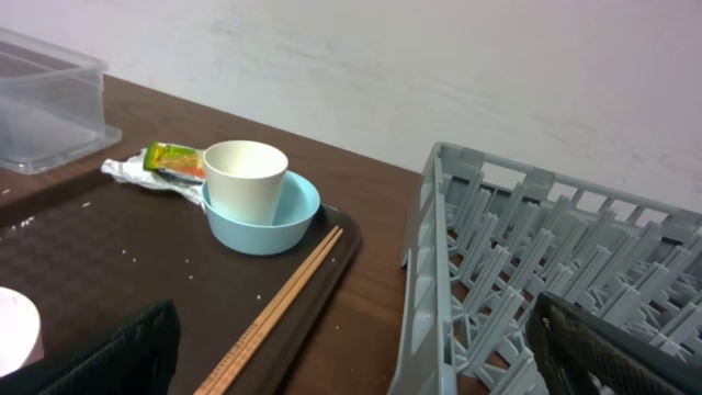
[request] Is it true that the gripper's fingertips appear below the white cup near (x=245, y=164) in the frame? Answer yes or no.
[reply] Yes.
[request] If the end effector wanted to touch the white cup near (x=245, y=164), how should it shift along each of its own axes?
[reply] Go 0.10m left, 0.05m down and 0.26m forward.
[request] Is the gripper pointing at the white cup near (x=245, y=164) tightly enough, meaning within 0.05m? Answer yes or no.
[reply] no
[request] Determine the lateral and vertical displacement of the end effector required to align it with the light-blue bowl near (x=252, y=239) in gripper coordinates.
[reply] Shift 0.09m left and 0.10m down.
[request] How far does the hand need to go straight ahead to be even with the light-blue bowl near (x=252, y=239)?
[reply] 0.21m ahead.
